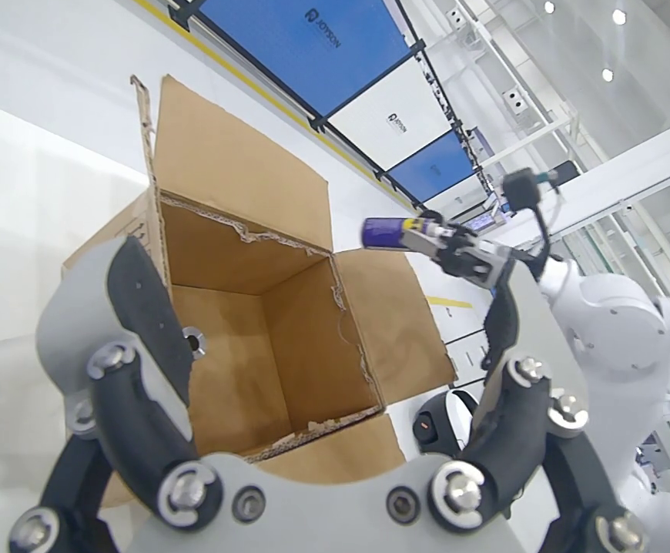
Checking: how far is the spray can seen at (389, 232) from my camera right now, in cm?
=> 46.3 cm.
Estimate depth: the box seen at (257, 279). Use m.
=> 0.544 m.
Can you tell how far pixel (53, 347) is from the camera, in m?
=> 0.079 m.
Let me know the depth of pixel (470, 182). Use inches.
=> 196.1 in.
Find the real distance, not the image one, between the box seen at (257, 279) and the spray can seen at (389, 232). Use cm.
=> 20.8 cm.
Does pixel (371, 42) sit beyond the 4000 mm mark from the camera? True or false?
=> False.
